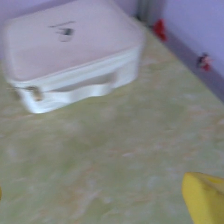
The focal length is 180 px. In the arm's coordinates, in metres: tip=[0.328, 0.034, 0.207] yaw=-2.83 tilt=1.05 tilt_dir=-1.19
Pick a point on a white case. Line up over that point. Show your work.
White case: at (71, 51)
Going straight down, the gripper lands at: (107, 218)
Offset right in the picture ~ -0.040 m
Offset up in the picture ~ 0.250 m
Picture right, in the arm's axes = (cos(yaw), sin(yaw)) = (cos(-2.83), sin(-2.83)) = (-0.952, -0.307)
Picture up, in the arm's axes = (-sin(yaw), cos(yaw)) = (0.307, -0.952)
Move = offset right * picture right + offset up * picture up = -0.040 * (-0.952, -0.307) + 0.250 * (0.307, -0.952) = (0.115, -0.226) m
New position = tip + move = (0.328, 0.034) + (0.115, -0.226) = (0.443, -0.192) m
Distance to move = sqrt(0.115**2 + (-0.226)**2) = 0.254 m
Lined up to begin with (within 0.02 m)? 0.254 >= 0.02, so no
